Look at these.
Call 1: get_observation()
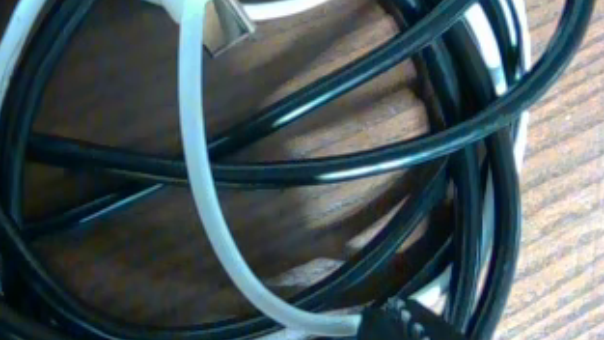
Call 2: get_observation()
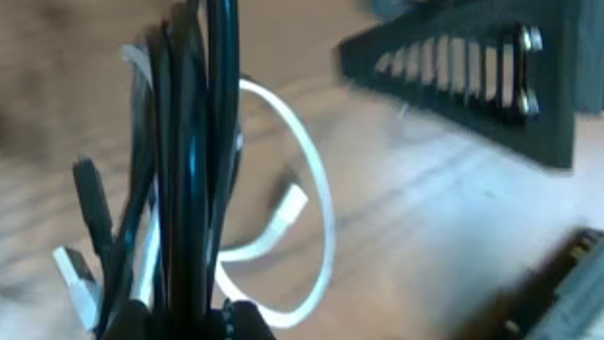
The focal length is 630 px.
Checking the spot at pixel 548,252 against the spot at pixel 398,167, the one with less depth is the spot at pixel 398,167.
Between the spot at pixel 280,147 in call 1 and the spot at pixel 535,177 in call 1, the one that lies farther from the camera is the spot at pixel 535,177 in call 1.
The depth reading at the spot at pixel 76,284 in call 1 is 0.102 m.
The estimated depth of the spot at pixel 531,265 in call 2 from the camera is 0.542 m.
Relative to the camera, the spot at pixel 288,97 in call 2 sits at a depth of 0.335 m.
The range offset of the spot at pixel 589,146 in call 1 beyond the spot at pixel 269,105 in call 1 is 0.030 m.
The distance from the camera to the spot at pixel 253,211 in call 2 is 0.324 m.
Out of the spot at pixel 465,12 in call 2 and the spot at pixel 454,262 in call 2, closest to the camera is the spot at pixel 465,12 in call 2.
